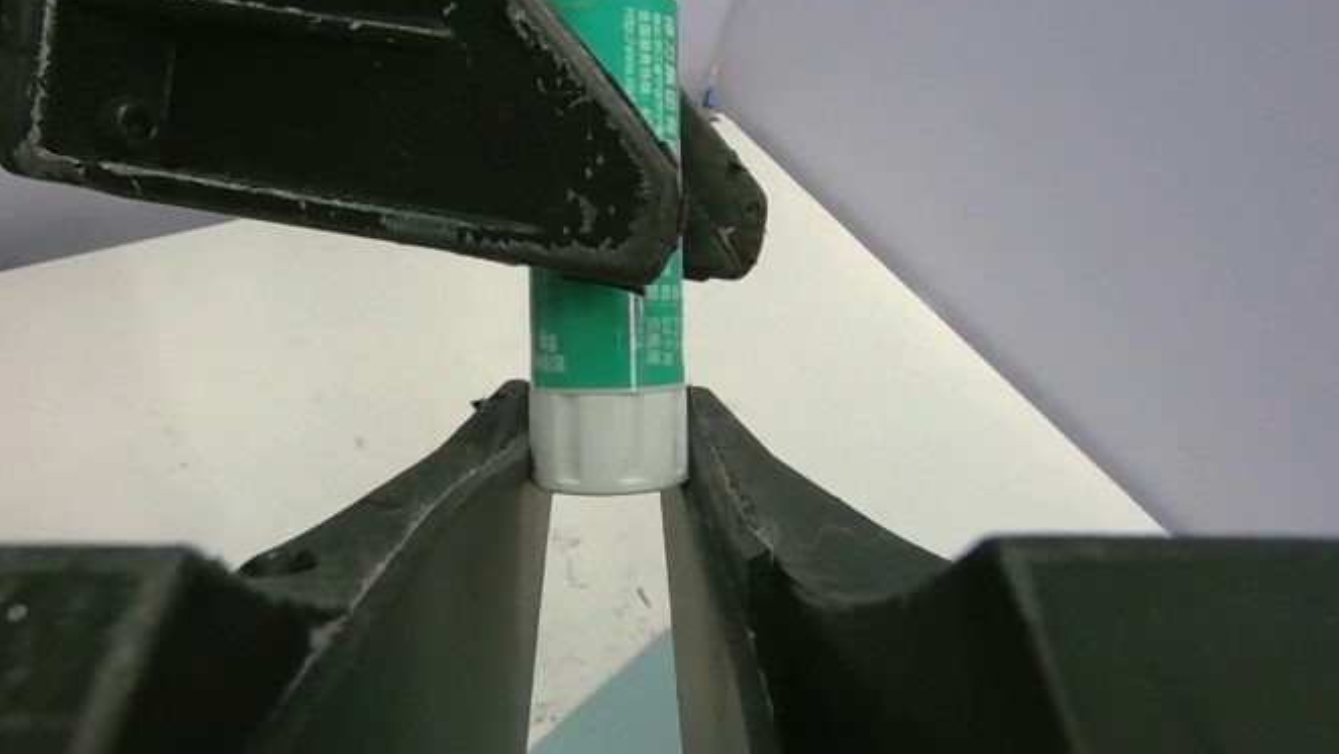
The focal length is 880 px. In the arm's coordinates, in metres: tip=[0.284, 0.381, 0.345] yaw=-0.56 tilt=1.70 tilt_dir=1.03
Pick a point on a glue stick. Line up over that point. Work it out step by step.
Glue stick: pixel (606, 411)
Spot straight below the gripper: (603, 407)
Gap right in the image: about -0.005 m
Gap up in the image: about -0.033 m
Image right, in the arm's axes = (cos(yaw), sin(yaw)) = (cos(-0.56), sin(-0.56)) = (0.847, -0.531)
Image up, in the arm's axes = (-sin(yaw), cos(yaw)) = (0.531, 0.847)
Move = gap right * image right + gap up * image up = -0.005 * (0.847, -0.531) + (-0.033) * (0.531, 0.847) = (-0.022, -0.025) m
Target = tip + move = (0.284, 0.381) + (-0.022, -0.025) = (0.262, 0.356) m
Length of the move = sqrt((-0.022)^2 + (-0.025)^2) = 0.033 m
Lined up to begin with (within 0.02 m)? 0.033 >= 0.02, so no
